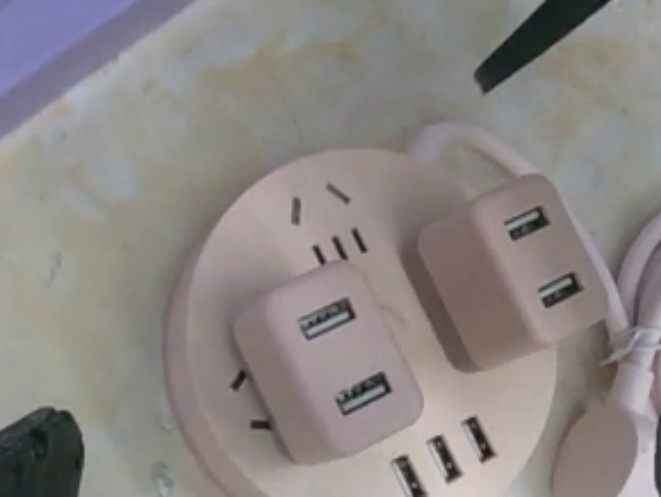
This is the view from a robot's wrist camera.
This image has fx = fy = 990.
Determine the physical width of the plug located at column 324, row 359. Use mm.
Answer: It measures about 32 millimeters.
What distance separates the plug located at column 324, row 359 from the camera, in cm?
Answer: Estimated at 21.4 centimeters.
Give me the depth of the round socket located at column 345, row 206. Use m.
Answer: Maybe 0.274 meters.
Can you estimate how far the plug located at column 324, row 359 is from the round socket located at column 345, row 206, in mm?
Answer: Close to 72 millimeters.
